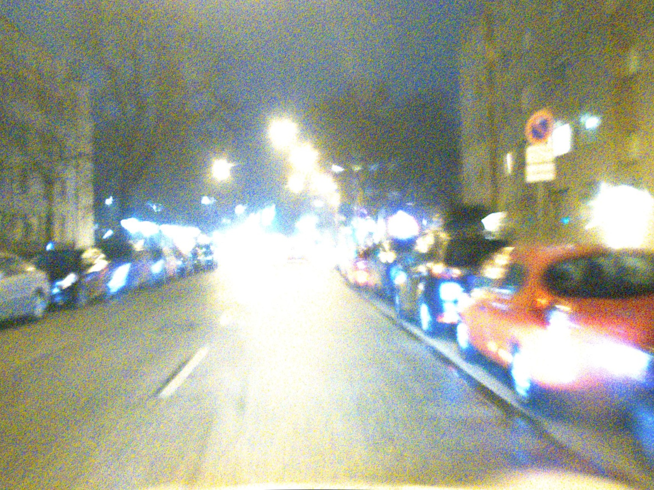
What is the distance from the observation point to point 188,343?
10.1m

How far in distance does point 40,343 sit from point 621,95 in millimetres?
20447

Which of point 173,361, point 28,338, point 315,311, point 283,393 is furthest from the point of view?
point 315,311

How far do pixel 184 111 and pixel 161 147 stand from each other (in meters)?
3.73

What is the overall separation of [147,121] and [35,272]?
91.6ft

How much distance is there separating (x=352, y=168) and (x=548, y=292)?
2749 cm

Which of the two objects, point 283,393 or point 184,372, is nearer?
point 283,393

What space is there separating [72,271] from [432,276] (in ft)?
30.9

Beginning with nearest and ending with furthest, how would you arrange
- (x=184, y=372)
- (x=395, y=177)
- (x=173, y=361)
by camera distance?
(x=184, y=372) → (x=173, y=361) → (x=395, y=177)

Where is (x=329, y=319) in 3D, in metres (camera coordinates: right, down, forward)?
(0.06, 1.46, 13.56)

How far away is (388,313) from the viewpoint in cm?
1452

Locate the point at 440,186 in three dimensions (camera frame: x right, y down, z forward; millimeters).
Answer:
(6261, -3068, 36339)

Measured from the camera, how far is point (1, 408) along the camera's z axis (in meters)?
6.04

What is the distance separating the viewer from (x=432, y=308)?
10525 millimetres

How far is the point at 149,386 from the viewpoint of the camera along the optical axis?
708 cm

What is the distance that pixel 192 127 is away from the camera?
37.7 m

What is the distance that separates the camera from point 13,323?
1320cm

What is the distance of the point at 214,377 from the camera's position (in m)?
7.57

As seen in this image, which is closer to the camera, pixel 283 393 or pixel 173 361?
pixel 283 393

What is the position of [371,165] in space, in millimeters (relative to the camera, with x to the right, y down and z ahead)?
(2241, -3782, 33038)

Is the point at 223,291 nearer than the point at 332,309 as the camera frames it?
No

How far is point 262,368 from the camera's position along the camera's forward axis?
319 inches

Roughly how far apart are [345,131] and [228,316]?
186 ft
